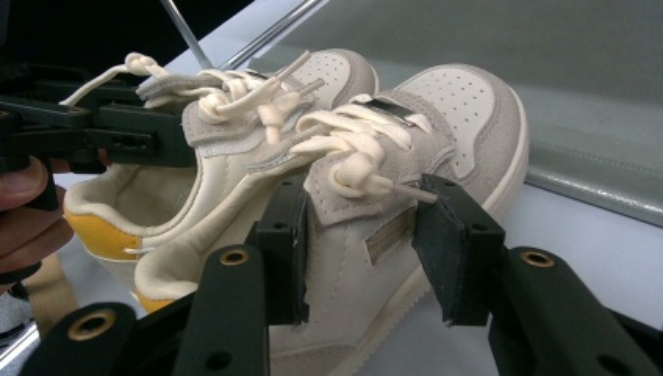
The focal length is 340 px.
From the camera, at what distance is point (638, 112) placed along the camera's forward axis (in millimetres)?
182

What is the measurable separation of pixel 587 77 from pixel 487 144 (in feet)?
0.473

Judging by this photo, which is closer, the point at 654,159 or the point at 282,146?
the point at 282,146

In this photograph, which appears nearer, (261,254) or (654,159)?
(261,254)

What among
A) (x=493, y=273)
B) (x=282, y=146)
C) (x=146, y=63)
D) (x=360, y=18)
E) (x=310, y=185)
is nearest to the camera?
(x=493, y=273)

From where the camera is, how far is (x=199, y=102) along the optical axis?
0.114m

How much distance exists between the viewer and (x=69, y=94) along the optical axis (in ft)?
0.549

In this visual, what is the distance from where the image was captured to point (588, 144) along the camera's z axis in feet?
0.586

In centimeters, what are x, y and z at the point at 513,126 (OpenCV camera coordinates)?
(7.0, -2.3, 12.9)

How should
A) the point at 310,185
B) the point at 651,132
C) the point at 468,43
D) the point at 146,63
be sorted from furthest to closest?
the point at 468,43
the point at 651,132
the point at 146,63
the point at 310,185

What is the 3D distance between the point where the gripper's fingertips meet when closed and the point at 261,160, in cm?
3.6

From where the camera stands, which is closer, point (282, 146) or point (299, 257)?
point (299, 257)

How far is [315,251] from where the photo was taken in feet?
0.290

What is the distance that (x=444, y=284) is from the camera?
80 mm

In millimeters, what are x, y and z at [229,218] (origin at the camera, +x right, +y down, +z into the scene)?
(-32, 10, 108)

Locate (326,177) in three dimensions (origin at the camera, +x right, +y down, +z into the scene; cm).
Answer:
(-0.1, -0.3, 9.0)

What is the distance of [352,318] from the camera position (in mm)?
93

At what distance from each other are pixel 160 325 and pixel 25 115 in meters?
0.121

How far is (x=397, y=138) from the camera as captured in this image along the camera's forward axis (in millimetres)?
99

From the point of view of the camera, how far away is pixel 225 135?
0.115 meters

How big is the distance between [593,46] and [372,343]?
246 mm

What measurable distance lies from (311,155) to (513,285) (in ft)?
0.215

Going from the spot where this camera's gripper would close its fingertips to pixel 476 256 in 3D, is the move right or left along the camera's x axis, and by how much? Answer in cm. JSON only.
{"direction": "right", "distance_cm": 2.2}

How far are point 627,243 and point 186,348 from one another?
0.179m

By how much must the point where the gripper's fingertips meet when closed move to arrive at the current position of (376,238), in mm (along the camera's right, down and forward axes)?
(3, 7, -19)

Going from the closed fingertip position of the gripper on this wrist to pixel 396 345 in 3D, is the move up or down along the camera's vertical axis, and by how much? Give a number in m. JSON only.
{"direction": "down", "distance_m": 0.063}

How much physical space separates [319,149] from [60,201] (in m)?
0.153
